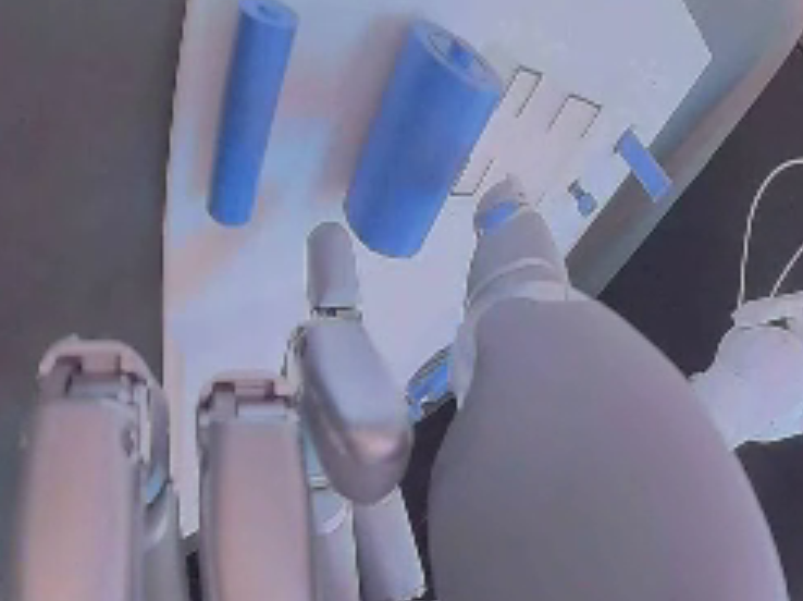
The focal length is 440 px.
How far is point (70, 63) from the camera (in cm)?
7.1
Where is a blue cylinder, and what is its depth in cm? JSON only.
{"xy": [439, 99], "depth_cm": 11.6}
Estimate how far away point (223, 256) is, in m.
0.141
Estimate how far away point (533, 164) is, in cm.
19.7
